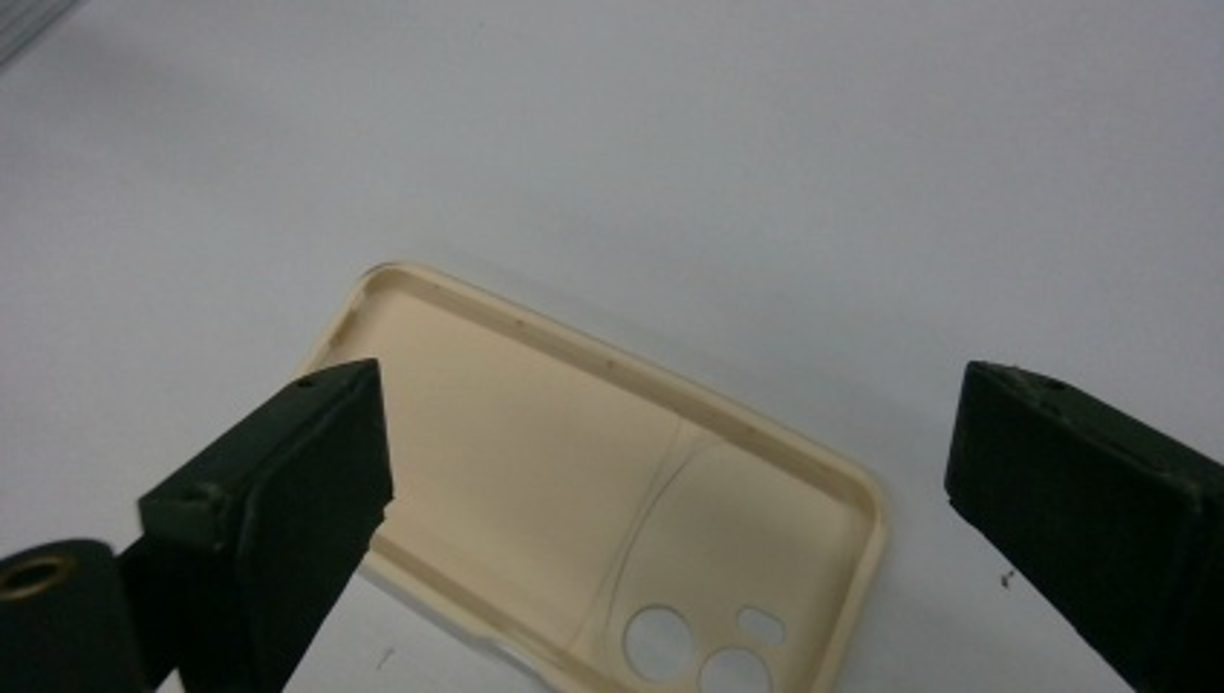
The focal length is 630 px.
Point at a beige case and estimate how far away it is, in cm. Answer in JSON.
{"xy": [636, 538], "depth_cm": 16.8}
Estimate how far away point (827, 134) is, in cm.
21.4
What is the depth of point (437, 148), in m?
0.23
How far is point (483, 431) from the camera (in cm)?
18.3
